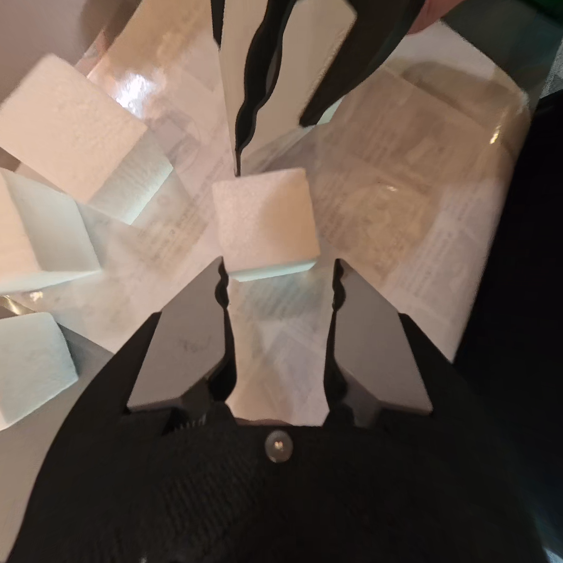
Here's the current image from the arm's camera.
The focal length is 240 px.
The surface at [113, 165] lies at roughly 4 in from the camera.
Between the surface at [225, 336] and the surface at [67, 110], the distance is 5 in.
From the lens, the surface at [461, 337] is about 7 in away.
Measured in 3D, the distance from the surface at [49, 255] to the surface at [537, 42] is 15 in.
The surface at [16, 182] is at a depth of 4 in.
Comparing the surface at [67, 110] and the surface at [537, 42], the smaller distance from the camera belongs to the surface at [67, 110].
